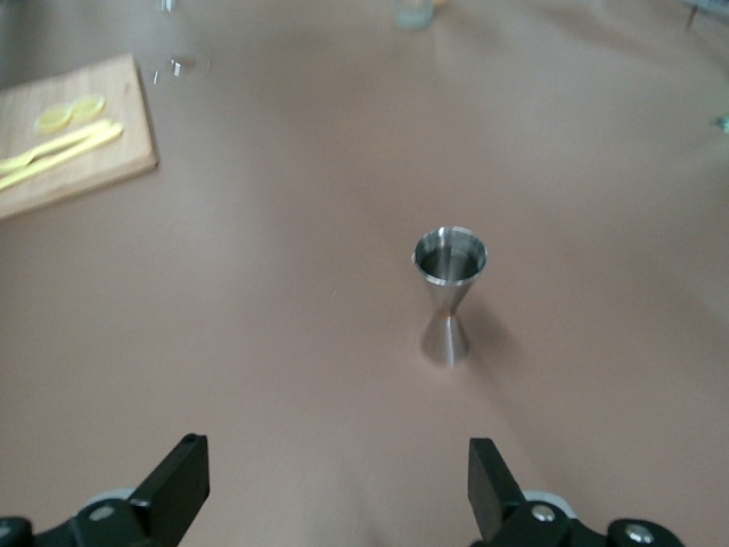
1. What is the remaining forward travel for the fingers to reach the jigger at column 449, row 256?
~16.8 centimetres
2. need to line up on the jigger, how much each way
right by 7.0 centimetres; up by 6.3 centimetres
